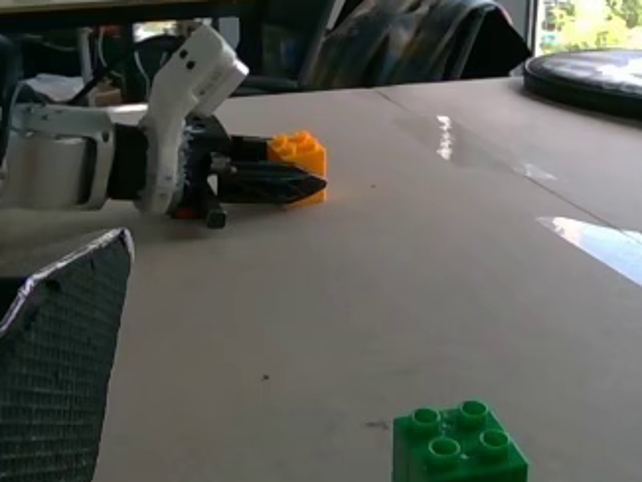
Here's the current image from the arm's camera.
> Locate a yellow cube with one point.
297,155
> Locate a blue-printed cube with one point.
I don't see the blue-printed cube anywhere in the frame.
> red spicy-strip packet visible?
No
